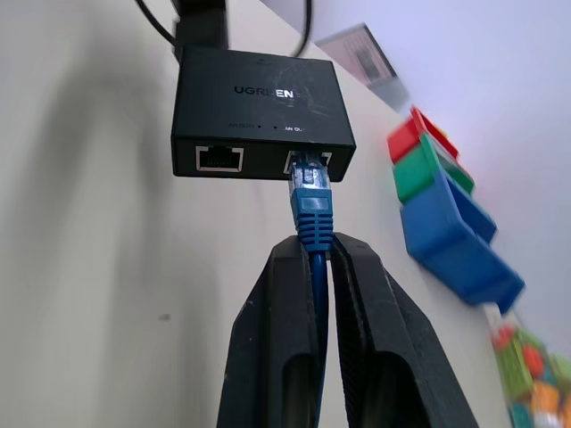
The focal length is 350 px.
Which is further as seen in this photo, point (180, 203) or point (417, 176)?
point (417, 176)

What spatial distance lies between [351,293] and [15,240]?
0.593 ft

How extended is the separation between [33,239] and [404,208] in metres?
0.466

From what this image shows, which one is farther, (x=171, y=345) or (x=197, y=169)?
(x=171, y=345)

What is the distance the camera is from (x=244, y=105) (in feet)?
0.411

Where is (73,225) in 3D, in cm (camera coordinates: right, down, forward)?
(-11.8, 0.7, 19.9)

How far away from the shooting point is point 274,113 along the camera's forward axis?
0.125 m

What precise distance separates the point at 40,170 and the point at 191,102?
138 millimetres

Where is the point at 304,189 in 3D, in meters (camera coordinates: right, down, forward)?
(0.007, -0.007, 0.109)

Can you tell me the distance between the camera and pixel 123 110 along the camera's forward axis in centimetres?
27.6

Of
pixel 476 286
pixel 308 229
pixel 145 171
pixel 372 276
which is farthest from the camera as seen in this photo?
pixel 476 286

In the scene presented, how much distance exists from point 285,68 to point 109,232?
143 mm

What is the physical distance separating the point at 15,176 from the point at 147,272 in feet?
0.293

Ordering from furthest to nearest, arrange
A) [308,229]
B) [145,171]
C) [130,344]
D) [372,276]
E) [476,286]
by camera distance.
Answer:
[476,286] > [145,171] > [130,344] > [308,229] > [372,276]

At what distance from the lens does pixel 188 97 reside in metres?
0.123

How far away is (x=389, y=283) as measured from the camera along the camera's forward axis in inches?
2.84

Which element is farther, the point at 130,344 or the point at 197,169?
the point at 130,344

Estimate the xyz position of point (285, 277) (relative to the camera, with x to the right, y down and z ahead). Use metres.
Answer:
(0.001, 0.013, 0.072)

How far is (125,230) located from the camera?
217 millimetres

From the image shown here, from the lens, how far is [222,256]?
0.829 ft

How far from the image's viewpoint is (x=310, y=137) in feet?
0.396

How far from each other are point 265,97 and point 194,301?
0.140 meters

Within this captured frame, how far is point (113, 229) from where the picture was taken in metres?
0.213
